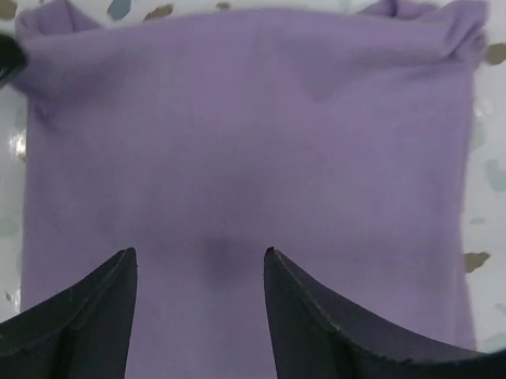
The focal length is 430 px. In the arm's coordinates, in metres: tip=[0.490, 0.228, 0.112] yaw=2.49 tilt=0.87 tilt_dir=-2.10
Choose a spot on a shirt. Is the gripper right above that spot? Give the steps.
Shirt: at (249, 127)
Going straight down, the gripper lands at: (220, 242)
Error right in the image ≈ 0.015 m
Error up in the image ≈ 0.056 m
Image right, in the arm's axes = (cos(yaw), sin(yaw)) = (cos(2.49), sin(2.49)) = (-0.795, 0.606)
Image up, in the arm's axes = (-sin(yaw), cos(yaw)) = (-0.606, -0.795)
Move = error right × image right + error up × image up = 0.015 × (-0.795, 0.606) + 0.056 × (-0.606, -0.795) = (-0.046, -0.035) m
Goal = tip + move = (0.490, 0.228) + (-0.046, -0.035) = (0.444, 0.193) m
Distance to move = √((-0.046)² + (-0.035)²) = 0.058 m
Lined up (within 0.02 m)? 0.058 ≥ 0.02, so no
